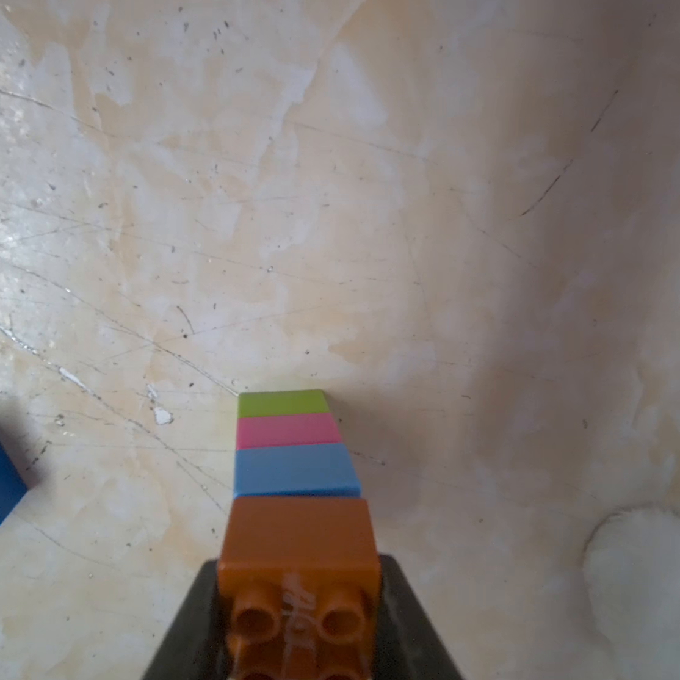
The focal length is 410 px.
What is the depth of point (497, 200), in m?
0.144
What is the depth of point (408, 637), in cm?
7.0
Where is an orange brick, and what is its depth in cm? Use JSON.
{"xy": [296, 538], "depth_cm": 8.5}
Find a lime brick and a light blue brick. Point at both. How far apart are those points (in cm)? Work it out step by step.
Lime brick: pixel (280, 404), depth ≈ 14.3 cm
Light blue brick: pixel (295, 468), depth ≈ 10.8 cm
Offset in the image plane ≈ 1.3 cm
Depth offset = 14.3 − 10.8 = 3.5 cm
Straight-line distance = √(offset in the image plane² + depth offset²) = √(1.3² + 3.5²) = 3.7 cm
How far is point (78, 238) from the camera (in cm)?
13.2
